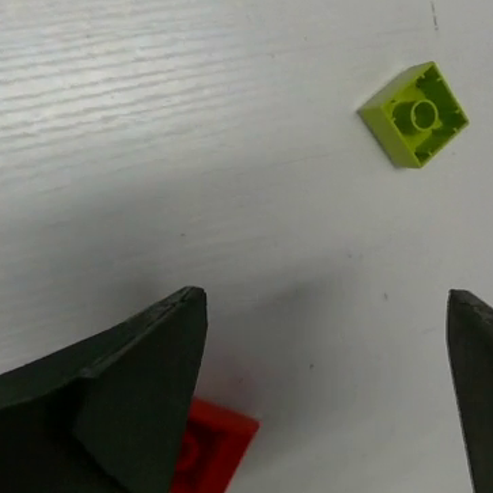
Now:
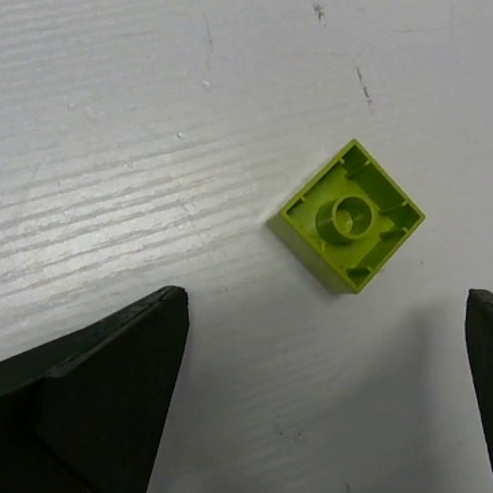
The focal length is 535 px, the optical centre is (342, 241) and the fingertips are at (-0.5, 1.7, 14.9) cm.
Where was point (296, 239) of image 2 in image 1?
[382, 126]
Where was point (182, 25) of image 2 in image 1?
out of view
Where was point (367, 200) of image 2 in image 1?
[433, 105]
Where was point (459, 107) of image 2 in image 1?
out of view
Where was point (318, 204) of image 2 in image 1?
[397, 102]
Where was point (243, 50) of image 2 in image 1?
out of view
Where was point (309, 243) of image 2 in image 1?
[395, 130]
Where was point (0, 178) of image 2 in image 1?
[187, 55]
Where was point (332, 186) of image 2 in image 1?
[409, 92]
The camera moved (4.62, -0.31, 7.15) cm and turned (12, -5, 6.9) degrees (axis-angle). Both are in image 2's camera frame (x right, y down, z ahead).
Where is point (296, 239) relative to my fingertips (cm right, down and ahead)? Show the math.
Same point in image 1: (382, 126)
Lens distortion: small
Without the rotation = (382, 126) rotated by (-12, 5, -6.9) degrees = (421, 232)
Parallax in x = 421 - 296 = 125 px
Pixels from centre = 421 - 342 = 79 px
Depth = (focal length · move right - pixels from centre · move ahead) / parallax = (535 · 4.62 - 79 · 7.15) / 125 = (2471.7 - 564.85) / 125 = 1906.85 / 125 = 15.3 cm
Right of the camera = (x - centre x) · depth / focal length = (296 - 342) · 15.3 / 535 = -1.3 cm
Down from the camera = (y - centre y) · depth / focal length = (239 - 241) · 15.3 / 535 = -0.1 cm
From the fingertips = (right, down, depth) - fingertips = (-1.3, -0.1, 15.3) - (-0.5, 1.7, 14.9) = (-0.8, -1.8, 0.4) cm
Would the fingertips close on that exact spot? maybe
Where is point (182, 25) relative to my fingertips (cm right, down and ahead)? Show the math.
Same point in image 1: out of view, so can't triangulate
Estimated depth ≈ 16.1 cm
Right of the camera = (x - centre x) · depth / focal length = (182 - 342) · 16.1 / 535 = -4.8 cm
Down from the camera = (y - centre y) · depth / focal length = (25 - 241) · 16.1 / 535 = -6.5 cm
From the fingertips = (right, down, depth) - fingertips = (-4.8, -6.5, 16.1) - (-0.5, 1.7, 14.9) = (-4.3, -8.2, 1.2) cm
Would the fingertips close on that exact spot? no
